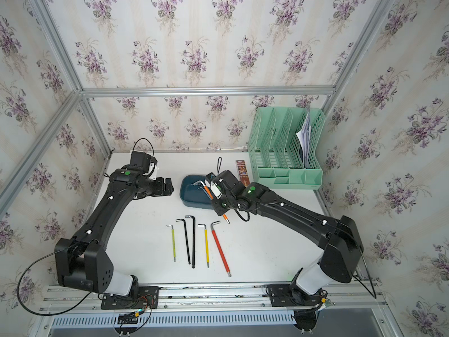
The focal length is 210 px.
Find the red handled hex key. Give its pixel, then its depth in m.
(220, 253), 0.848 m
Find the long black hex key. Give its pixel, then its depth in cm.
(193, 253), 84.6 cm
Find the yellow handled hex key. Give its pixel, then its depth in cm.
(206, 236), 89.5 cm
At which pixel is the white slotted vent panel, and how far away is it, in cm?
(274, 316), 71.6 cm
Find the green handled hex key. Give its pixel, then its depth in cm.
(174, 249), 86.4 cm
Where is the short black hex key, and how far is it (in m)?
(181, 219), 0.944 m
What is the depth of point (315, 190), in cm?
108.0
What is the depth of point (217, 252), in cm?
85.7
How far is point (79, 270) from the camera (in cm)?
43.8
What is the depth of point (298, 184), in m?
1.036
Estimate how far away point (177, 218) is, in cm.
95.7
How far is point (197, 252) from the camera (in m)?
0.855
